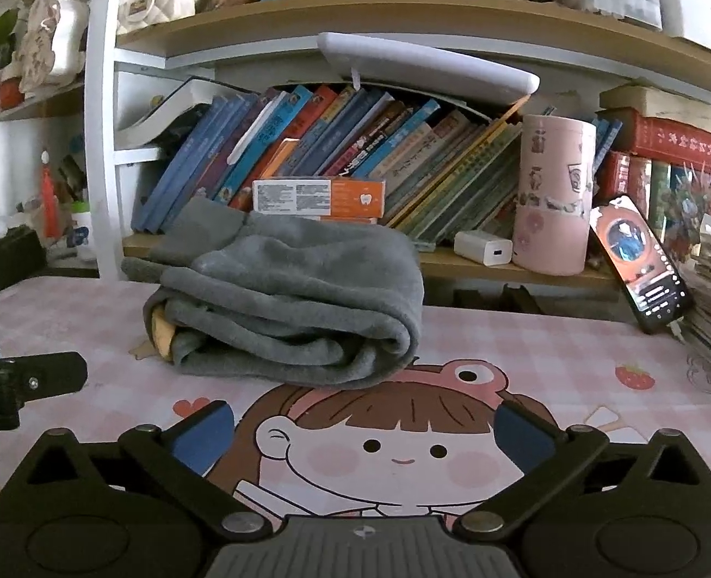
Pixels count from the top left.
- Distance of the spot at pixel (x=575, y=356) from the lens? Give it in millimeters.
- ~310 millimeters
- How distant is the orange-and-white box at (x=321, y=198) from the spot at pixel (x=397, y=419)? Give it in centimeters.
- ~27.2 centimeters
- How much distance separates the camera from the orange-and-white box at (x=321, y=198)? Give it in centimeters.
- ~43.6 centimeters
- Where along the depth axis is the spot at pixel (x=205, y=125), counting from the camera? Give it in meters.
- ~0.495 meters
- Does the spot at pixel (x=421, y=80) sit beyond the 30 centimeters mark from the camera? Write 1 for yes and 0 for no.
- 1
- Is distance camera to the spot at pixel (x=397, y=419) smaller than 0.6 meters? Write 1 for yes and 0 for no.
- 1
